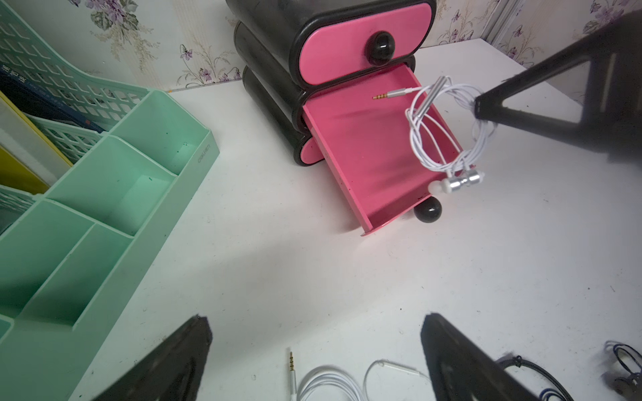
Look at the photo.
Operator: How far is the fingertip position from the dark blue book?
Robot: 40.9 cm
